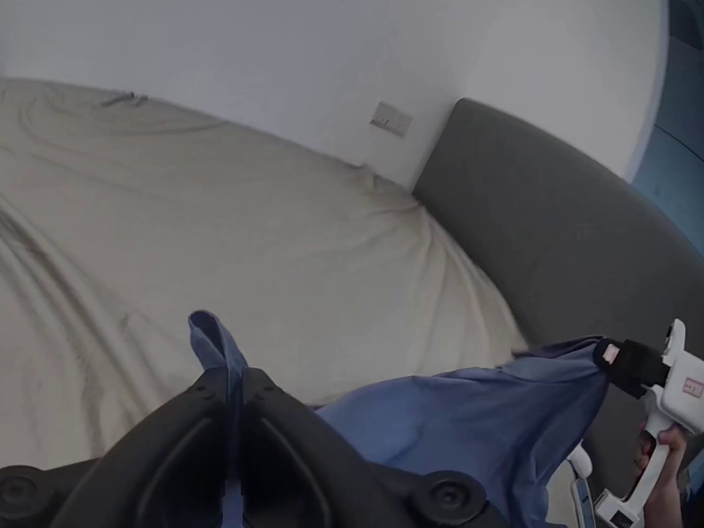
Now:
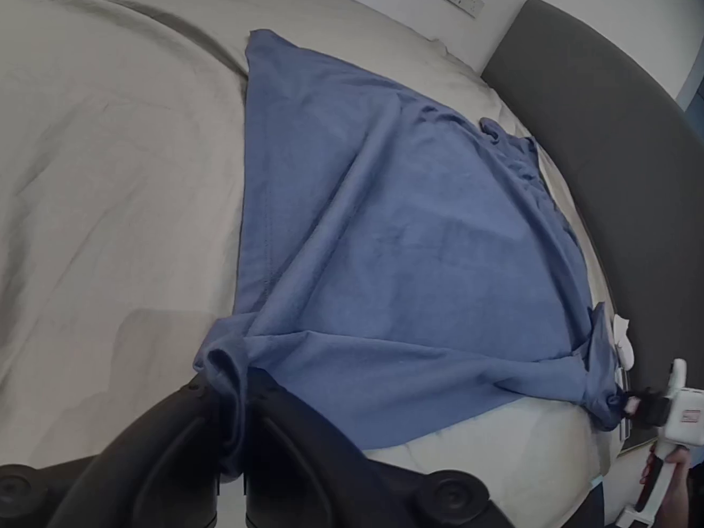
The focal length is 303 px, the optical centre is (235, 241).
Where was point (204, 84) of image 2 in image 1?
[54, 375]
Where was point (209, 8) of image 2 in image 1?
[96, 211]
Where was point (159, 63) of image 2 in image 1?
[17, 338]
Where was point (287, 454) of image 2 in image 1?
on the gripper
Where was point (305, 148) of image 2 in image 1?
hidden
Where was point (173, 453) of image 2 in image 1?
on the gripper
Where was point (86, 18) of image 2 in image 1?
out of view
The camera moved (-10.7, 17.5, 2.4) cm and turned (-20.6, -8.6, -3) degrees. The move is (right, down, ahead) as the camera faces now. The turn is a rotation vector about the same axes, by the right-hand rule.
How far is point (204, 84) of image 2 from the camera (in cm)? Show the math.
Same point in image 1: (54, 375)
Lens distortion: too large to triangulate
Estimated depth ≈ 26.6 cm
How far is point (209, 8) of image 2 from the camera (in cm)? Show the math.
Same point in image 1: (96, 211)
Lens distortion: too large to triangulate
Estimated depth ≈ 41.6 cm
